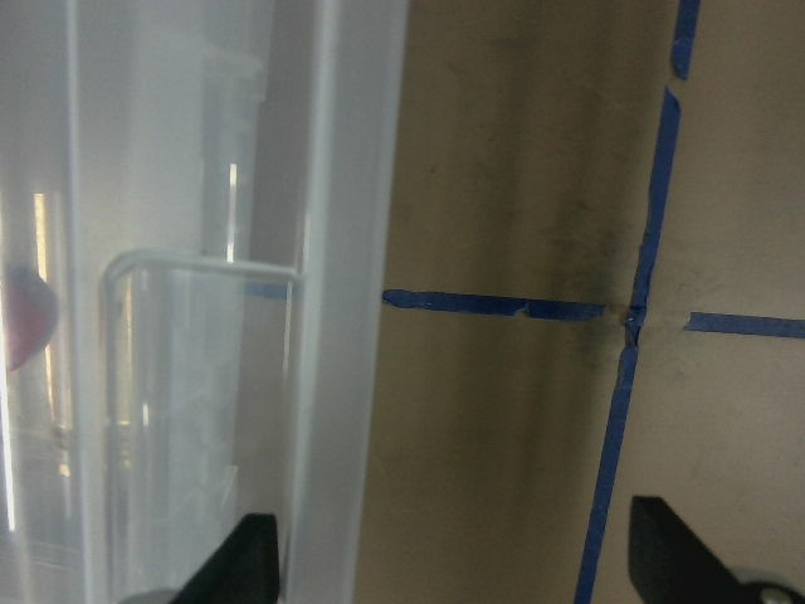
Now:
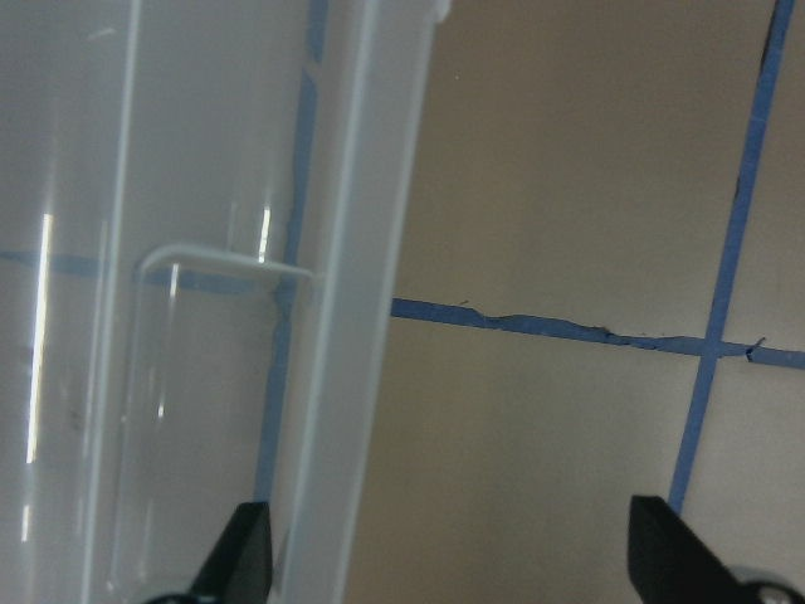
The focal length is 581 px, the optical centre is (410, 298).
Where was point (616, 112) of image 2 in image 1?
out of view
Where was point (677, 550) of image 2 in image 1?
on the gripper
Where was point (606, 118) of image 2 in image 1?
out of view
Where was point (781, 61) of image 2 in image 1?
out of view
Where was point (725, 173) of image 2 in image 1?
out of view
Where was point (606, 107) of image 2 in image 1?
out of view
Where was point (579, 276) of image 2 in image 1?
out of view
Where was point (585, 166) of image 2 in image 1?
out of view
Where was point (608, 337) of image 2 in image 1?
out of view
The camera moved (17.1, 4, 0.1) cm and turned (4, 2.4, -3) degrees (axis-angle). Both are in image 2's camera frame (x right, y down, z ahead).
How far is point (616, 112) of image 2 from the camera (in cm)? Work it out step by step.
Match in image 1: out of view, so can't triangulate
Estimated depth ≈ 30.4 cm
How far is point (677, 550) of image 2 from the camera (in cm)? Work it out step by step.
Match in image 1: it moves with the camera, so can't triangulate
Estimated depth ≈ 12.0 cm
